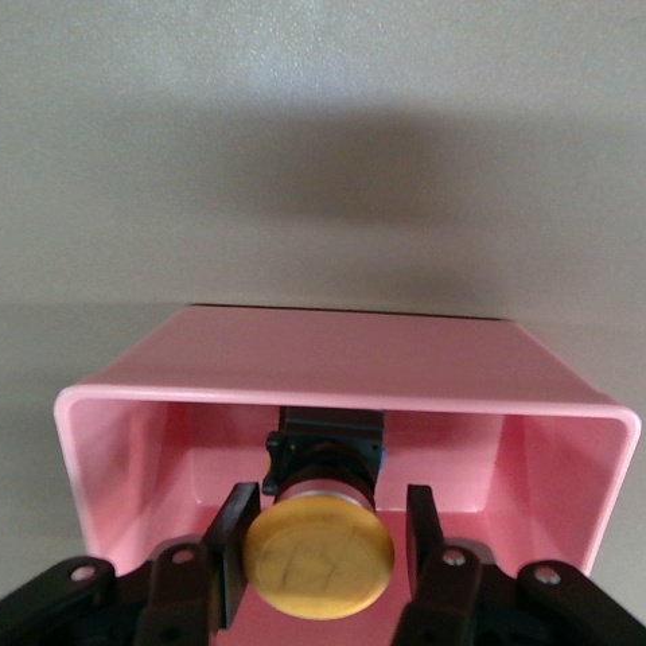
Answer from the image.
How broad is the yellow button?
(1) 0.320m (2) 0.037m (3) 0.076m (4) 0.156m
(2) 0.037m
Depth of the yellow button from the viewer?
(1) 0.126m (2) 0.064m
(1) 0.126m
